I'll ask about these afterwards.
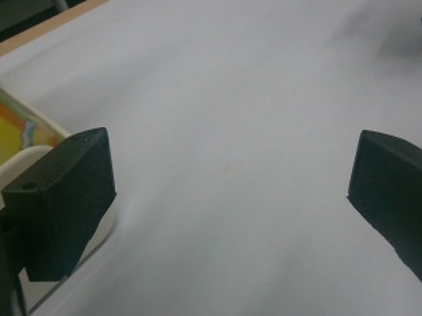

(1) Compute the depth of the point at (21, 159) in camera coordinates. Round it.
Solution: Close to 0.10 metres.
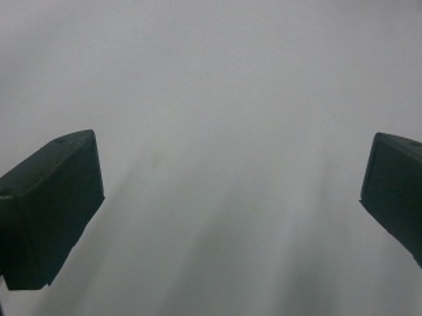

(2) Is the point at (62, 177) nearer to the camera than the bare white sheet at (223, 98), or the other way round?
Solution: The point at (62, 177), by the look of it.
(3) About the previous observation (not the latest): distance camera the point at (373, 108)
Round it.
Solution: Roughly 0.24 metres from the viewpoint.
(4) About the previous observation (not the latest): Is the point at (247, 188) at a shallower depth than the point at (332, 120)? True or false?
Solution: True
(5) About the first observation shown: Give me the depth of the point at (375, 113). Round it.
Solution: I'd estimate 0.24 metres.
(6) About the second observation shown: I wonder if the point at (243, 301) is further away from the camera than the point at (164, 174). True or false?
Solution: False
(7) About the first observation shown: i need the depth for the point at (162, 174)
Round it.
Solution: Its depth is about 0.22 metres.
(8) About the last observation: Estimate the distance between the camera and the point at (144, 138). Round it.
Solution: The depth is 0.17 metres.
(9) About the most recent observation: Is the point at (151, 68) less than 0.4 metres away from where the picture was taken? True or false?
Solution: True
